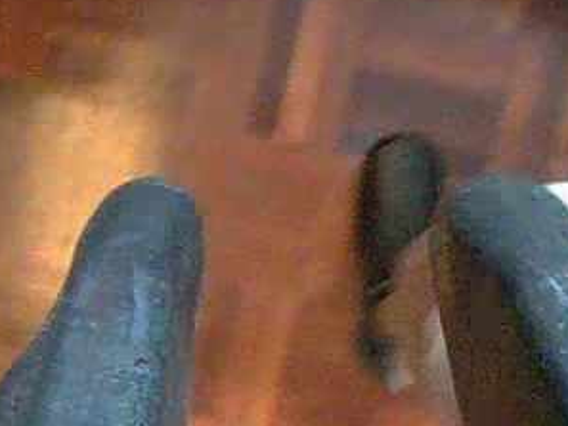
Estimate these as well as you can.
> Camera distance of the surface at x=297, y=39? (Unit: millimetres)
641 mm
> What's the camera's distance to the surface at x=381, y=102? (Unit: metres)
0.650 m
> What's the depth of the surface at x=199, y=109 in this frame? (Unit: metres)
0.646 m
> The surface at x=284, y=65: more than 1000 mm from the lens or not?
no
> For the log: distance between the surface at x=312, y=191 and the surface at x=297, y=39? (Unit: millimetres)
129 mm
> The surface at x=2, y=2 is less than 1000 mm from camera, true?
yes
